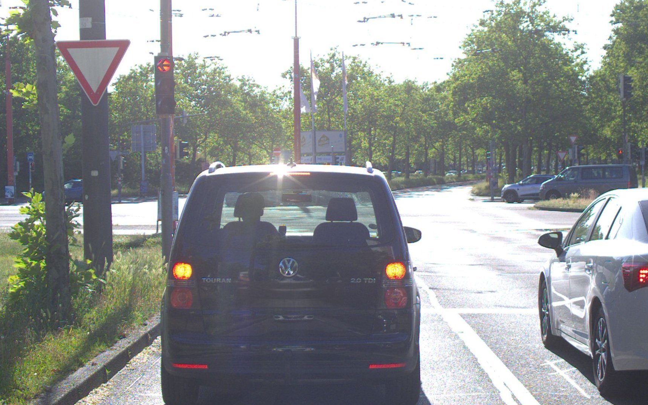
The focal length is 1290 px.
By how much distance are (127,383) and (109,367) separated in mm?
204

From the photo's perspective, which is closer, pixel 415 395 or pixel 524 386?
pixel 415 395

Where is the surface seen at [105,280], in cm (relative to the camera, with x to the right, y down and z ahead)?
(-217, 77, 1279)

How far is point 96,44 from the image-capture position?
14.5 metres

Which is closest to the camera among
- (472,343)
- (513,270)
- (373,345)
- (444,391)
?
(373,345)

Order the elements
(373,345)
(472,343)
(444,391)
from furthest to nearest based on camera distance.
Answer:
(472,343) > (444,391) > (373,345)

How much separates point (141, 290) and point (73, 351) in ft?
11.2

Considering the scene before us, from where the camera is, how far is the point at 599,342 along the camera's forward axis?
31.1 ft

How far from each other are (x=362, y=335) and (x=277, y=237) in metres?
1.95

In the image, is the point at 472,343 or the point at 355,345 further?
the point at 472,343

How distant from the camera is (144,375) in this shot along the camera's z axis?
33.3 feet

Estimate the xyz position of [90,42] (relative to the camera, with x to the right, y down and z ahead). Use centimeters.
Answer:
(-265, -180, 1458)

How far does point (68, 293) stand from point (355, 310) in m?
5.29

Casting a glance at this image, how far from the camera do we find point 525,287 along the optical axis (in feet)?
61.0

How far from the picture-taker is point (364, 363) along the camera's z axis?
7.95 m

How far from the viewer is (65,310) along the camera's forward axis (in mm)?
12031

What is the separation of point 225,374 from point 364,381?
2.84 ft

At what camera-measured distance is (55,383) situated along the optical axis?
8.78 meters

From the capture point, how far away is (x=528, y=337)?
41.4ft

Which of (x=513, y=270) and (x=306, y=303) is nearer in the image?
(x=306, y=303)

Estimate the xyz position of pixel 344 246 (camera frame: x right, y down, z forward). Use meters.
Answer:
(0.13, 0.27, 8.03)

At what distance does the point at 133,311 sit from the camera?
43.0 ft

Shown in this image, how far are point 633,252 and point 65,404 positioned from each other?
3.88 metres
